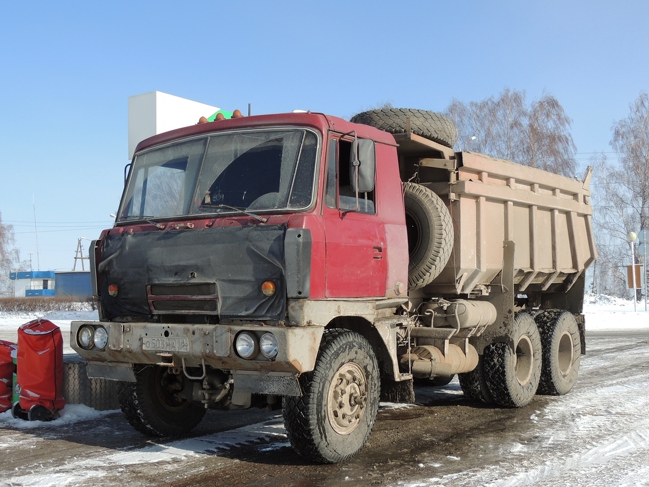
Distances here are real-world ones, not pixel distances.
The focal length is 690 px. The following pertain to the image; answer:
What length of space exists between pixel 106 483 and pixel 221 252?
6.00ft

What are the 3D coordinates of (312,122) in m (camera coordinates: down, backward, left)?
(-0.98, -5.55, 0.10)

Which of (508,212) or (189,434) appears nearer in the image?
(189,434)

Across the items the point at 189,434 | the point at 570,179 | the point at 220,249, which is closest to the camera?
the point at 220,249

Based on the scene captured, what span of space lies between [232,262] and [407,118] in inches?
113

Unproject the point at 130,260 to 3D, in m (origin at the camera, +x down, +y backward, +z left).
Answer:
(0.14, -5.68, 1.60)

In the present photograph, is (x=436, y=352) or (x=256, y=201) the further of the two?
(x=436, y=352)

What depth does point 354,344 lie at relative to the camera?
552cm

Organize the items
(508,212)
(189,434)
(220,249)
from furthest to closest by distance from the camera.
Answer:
1. (508,212)
2. (189,434)
3. (220,249)

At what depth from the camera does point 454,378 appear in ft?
35.4

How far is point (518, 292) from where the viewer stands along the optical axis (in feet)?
29.3

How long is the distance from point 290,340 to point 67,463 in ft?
6.95

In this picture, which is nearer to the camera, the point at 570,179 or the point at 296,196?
the point at 296,196

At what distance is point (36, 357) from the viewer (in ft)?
23.2

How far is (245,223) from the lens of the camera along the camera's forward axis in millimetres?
5293

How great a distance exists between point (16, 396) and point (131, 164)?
9.41 ft

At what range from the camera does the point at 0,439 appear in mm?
6254

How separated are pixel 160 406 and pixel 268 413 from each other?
63.5 inches

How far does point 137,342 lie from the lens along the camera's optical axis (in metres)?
5.46

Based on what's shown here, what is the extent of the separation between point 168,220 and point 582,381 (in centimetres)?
704

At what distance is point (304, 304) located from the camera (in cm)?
502

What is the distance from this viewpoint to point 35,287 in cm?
6981

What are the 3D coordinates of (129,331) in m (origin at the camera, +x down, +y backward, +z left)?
(0.71, -5.51, 1.56)
